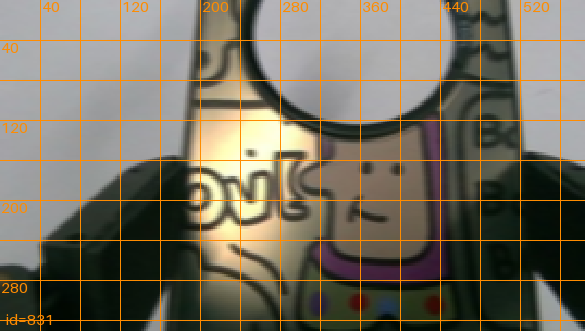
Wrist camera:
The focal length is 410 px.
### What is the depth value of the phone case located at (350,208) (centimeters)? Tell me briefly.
8.4 centimetres or so.

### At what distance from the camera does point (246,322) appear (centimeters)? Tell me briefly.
8.0 centimetres from the camera.

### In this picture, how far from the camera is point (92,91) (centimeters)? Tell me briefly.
It's roughly 18.9 centimetres from the lens.

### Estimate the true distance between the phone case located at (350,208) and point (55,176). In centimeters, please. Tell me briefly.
They're about 14.2 centimetres apart.

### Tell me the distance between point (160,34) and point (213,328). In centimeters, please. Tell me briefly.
~16.3 centimetres

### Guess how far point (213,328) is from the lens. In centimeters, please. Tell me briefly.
Roughly 8.0 centimetres.

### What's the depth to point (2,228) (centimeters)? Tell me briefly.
Roughly 16.5 centimetres.

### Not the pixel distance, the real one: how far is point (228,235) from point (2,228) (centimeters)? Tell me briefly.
Roughly 12.9 centimetres in a straight line.

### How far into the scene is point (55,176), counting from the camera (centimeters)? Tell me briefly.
About 17.3 centimetres from the camera.

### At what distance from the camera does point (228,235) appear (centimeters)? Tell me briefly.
About 8.4 centimetres.

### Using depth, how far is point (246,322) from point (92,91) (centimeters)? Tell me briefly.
15.1 centimetres

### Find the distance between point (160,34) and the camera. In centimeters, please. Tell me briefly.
I'd say 20.2 centimetres.

